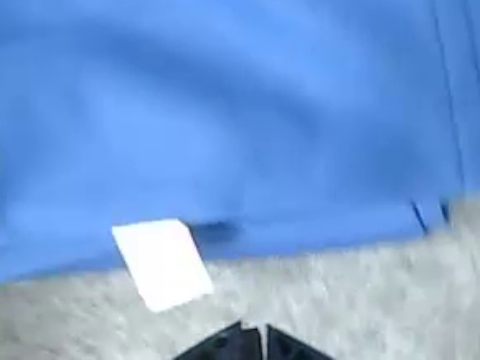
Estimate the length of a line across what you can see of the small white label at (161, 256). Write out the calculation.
Actual span ≈ 2.0 cm
Edges: (146, 222), (182, 305)
Span in pixels = √((182 − 146)² + (305 − 222)²) = 90 px
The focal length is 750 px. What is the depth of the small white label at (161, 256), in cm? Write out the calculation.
Depth = focal length × actual span ÷ span in pixels = 750 × 2.0 ÷ 90 = 16.7 cm
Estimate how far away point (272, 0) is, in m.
0.154
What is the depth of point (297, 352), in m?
0.126
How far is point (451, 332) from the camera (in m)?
0.183
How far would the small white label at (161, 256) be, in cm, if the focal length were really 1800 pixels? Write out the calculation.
Depth = focal length × actual span ÷ span in pixels = 1800 × 2.0 ÷ 90 = 40.0 cm
